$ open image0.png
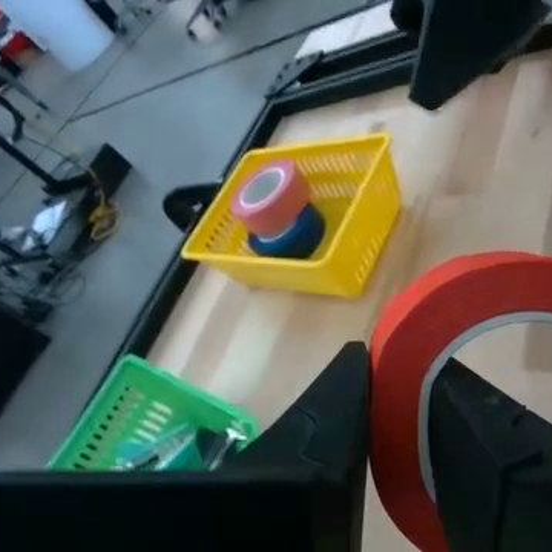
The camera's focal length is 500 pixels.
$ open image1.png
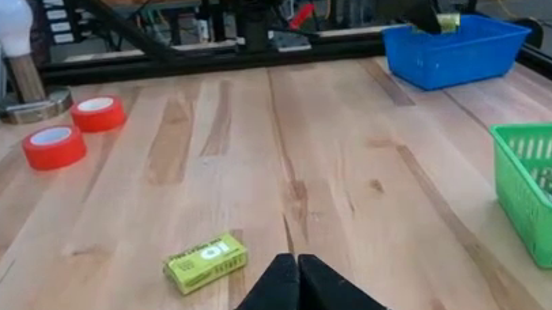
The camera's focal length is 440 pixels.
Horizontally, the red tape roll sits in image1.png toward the left.
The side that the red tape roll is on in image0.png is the right.
